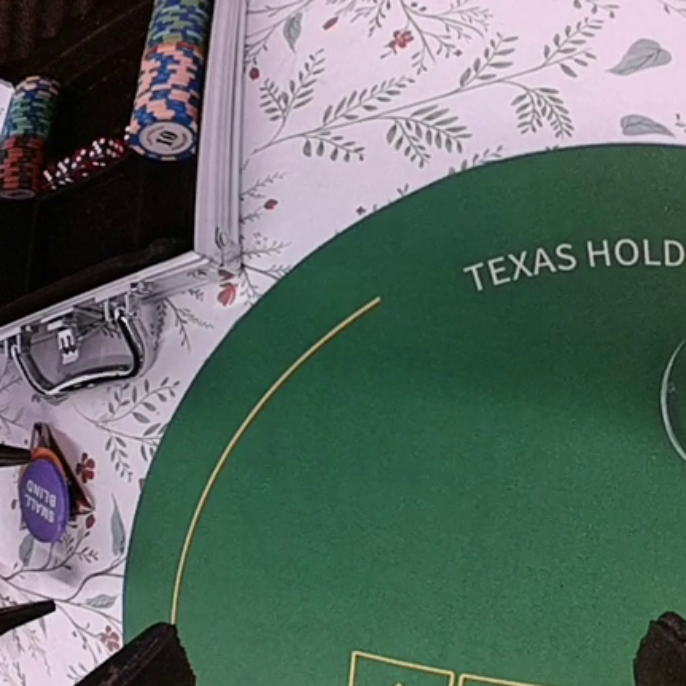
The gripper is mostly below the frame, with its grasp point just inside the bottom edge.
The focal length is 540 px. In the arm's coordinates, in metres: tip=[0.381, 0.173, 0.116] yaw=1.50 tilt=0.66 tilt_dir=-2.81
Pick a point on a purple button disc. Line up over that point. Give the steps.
Purple button disc: pixel (45, 505)
Going straight down, the gripper lands at: (495, 560)
Error right in the image ≈ -0.235 m
Error up in the image ≈ 0.012 m
Image right, in the arm's axes = (cos(yaw), sin(yaw)) = (cos(1.50), sin(1.50)) = (0.071, 0.997)
Image up, in the arm's axes = (-sin(yaw), cos(yaw)) = (-0.997, 0.071)
Move = error right × image right + error up × image up = -0.235 × (0.071, 0.997) + 0.012 × (-0.997, 0.071) = (-0.029, -0.233) m
Target = tip + move = (0.381, 0.173) + (-0.029, -0.233) = (0.352, -0.060) m
Distance to move = √((-0.029)² + (-0.233)²) = 0.235 m
Lined up before moving (within 0.02 m)? 0.235 ≥ 0.02, so no
